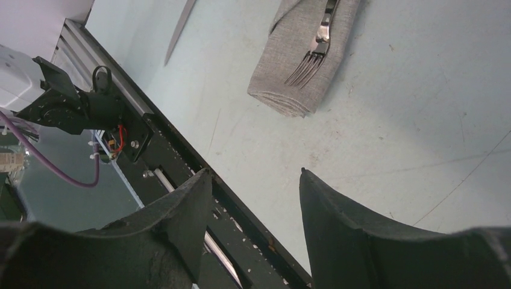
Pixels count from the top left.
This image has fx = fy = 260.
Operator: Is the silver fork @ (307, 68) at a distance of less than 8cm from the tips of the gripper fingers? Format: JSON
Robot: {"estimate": false}
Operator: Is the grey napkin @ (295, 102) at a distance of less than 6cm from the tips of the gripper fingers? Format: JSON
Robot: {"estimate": false}
